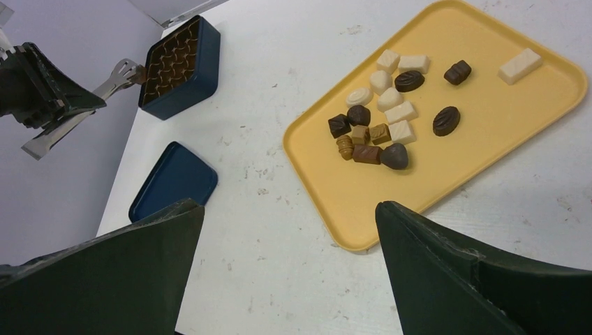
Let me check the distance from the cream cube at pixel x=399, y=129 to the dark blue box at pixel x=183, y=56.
52.3 cm

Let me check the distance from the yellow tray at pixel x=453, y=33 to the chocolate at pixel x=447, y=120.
13.2 cm

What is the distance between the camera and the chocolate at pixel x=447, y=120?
33.9 cm

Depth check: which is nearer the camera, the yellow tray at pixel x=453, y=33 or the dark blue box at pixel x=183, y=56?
The yellow tray

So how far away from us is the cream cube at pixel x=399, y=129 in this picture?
36.4 cm

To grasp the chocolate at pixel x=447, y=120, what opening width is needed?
2.5 cm

